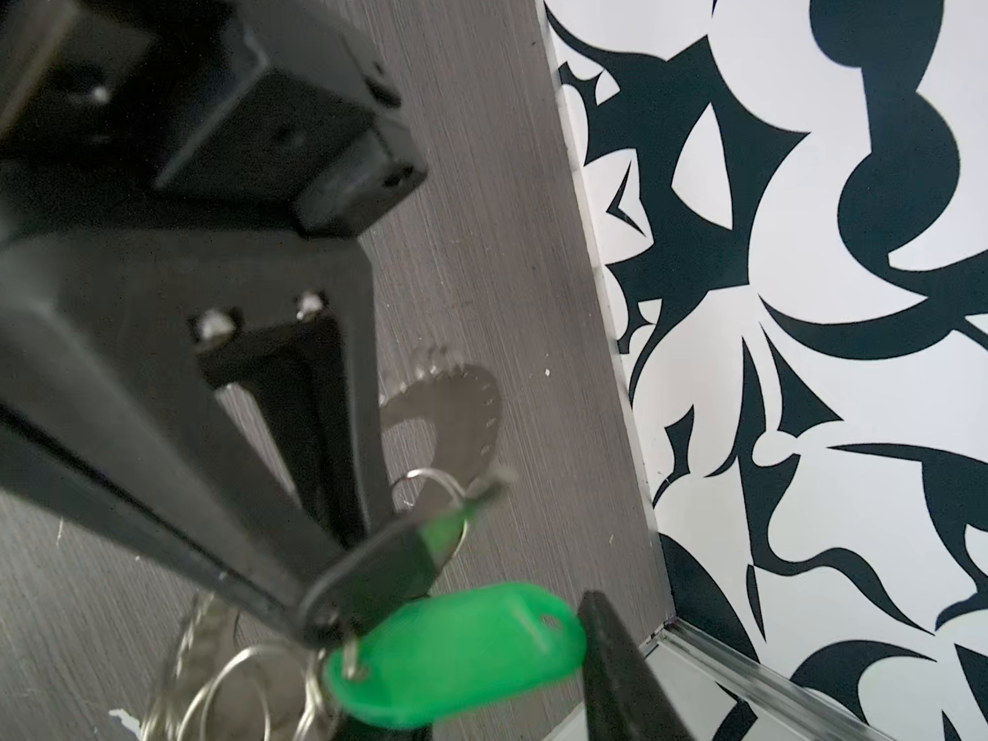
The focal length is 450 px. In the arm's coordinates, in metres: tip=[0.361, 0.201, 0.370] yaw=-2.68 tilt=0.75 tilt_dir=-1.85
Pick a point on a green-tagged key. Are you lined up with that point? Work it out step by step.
Green-tagged key: at (463, 649)
Where the gripper would land if it went straight down: (507, 615)
Gap right in the image: about -0.013 m
Gap up in the image: about 0.000 m
Image right, in the arm's axes = (cos(yaw), sin(yaw)) = (cos(-2.68), sin(-2.68)) = (-0.895, -0.445)
Image up, in the arm's axes = (-sin(yaw), cos(yaw)) = (0.445, -0.895)
Move = gap right * image right + gap up * image up = -0.013 * (-0.895, -0.445) + 0.000 * (0.445, -0.895) = (0.012, 0.006) m
Goal = tip + move = (0.361, 0.201) + (0.012, 0.006) = (0.373, 0.207) m
Distance to move = sqrt(0.012^2 + 0.006^2) = 0.013 m
Lined up (within 0.02 m)? 0.013 < 0.02, so yes
